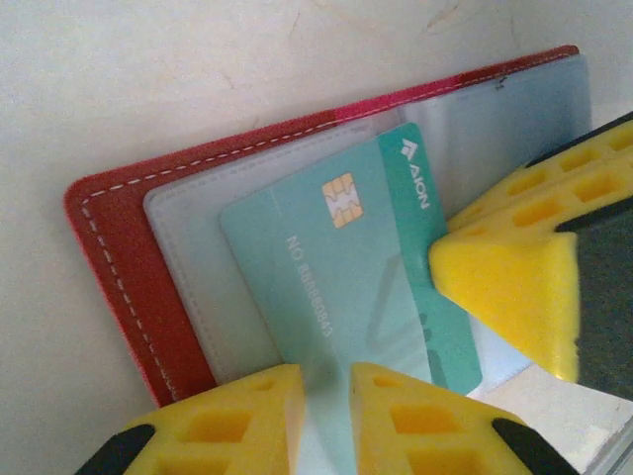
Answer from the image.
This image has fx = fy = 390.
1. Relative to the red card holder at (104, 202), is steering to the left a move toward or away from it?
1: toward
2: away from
1
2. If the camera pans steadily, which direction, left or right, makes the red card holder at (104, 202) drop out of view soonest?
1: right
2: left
1
